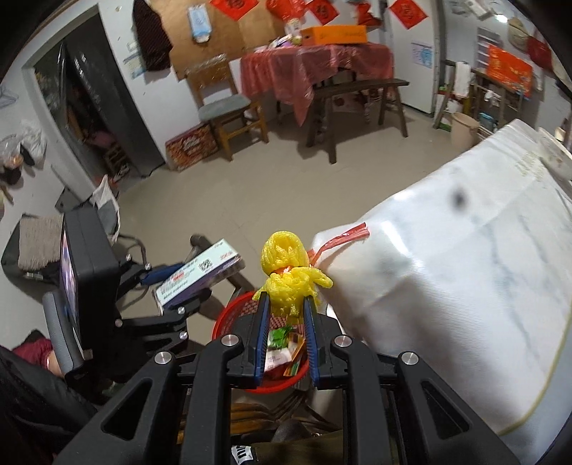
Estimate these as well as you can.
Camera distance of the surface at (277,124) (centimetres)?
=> ~191.6 centimetres
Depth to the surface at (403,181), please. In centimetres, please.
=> ~120.5 centimetres
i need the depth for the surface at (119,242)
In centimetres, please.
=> ~133.2 centimetres
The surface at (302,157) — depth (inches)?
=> ~58.9 inches
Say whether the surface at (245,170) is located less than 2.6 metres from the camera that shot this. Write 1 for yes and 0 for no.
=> 1
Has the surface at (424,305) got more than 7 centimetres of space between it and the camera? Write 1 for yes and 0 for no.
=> 1
